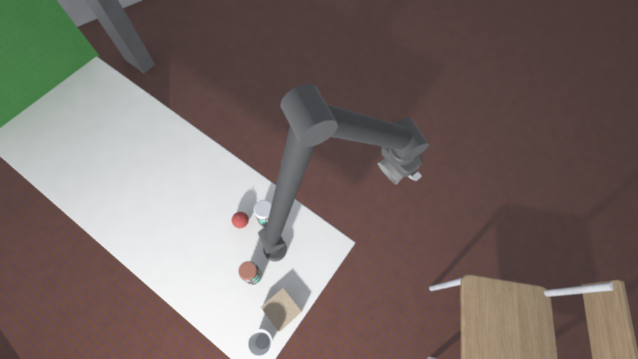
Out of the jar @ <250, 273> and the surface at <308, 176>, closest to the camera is the jar @ <250, 273>.
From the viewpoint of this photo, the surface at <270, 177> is 87.4 inches away.
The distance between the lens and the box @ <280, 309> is 42.1 inches.
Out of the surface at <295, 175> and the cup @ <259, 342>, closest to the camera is the surface at <295, 175>.
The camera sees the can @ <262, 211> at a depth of 43.6 inches.
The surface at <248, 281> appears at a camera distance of 40.5 inches.
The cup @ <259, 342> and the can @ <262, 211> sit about 16.4 inches from each other.
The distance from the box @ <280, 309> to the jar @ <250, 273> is 6.7 inches.
